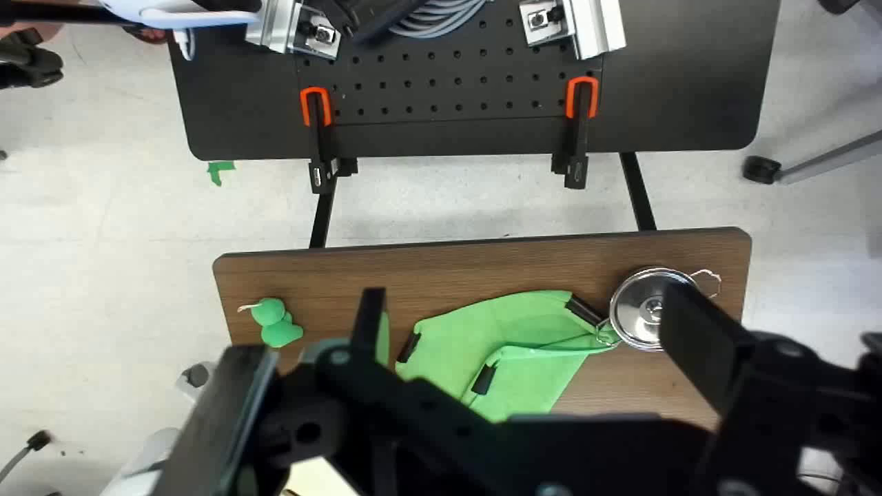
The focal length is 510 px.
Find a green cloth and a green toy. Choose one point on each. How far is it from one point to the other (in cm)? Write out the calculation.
Green cloth: pixel (513, 333), depth: about 61.9 cm
Green toy: pixel (280, 331), depth: about 60.0 cm
Offset in the image plane: about 27.9 cm
Depth offset = 61.9 - 60.0 = 1.9 cm
Straight-line distance = sqrt(offset in the image plane^2 + depth offset^2) = sqrt(27.9^2 + 1.9^2) = 28.0 cm
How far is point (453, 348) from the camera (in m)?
0.634
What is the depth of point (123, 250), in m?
1.383
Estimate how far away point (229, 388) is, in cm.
10.3
